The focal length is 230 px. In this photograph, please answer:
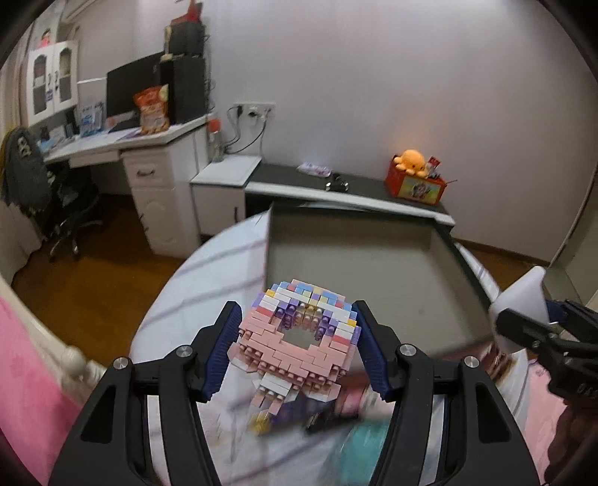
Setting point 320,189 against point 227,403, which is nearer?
point 227,403

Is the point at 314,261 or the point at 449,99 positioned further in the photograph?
the point at 449,99

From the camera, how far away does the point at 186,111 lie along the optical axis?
3.100 feet

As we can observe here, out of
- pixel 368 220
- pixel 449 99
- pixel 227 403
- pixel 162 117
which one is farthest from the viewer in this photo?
pixel 449 99

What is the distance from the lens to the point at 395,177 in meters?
1.185

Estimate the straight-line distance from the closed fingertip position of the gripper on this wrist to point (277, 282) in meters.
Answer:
0.154

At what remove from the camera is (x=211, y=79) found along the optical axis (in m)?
1.040

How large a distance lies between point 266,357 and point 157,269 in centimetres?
134.0

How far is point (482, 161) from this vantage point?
3.728 ft

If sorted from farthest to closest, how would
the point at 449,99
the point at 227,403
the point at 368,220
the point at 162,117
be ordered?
the point at 449,99, the point at 162,117, the point at 368,220, the point at 227,403

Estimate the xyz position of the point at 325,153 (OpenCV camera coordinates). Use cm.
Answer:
(19.4, -56.2, 130.9)

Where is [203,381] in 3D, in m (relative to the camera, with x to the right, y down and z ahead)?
(-0.030, 0.046, 0.063)

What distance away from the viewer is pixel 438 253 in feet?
1.074

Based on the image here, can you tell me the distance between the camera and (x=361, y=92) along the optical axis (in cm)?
104.3

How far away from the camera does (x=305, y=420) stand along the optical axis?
161 millimetres

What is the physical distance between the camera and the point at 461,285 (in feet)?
0.874

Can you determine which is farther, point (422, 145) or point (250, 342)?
point (422, 145)

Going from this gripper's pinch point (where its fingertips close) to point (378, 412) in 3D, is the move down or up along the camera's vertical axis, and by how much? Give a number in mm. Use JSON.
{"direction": "down", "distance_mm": 97}

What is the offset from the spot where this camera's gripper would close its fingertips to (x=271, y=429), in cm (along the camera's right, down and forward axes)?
(-1.9, 12.8, 2.5)

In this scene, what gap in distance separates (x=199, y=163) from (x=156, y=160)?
314 mm

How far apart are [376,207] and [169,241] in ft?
3.735

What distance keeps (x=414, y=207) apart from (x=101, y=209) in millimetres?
2470

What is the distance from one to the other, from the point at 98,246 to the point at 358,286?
5.818 ft

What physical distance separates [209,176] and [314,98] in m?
0.724

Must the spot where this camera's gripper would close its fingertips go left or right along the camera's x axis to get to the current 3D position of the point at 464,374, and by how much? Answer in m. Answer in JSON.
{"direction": "right", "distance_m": 0.059}

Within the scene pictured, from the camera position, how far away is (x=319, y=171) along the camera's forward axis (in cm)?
128.5

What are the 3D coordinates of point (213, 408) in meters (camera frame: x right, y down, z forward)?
(-0.073, 0.148, 0.162)
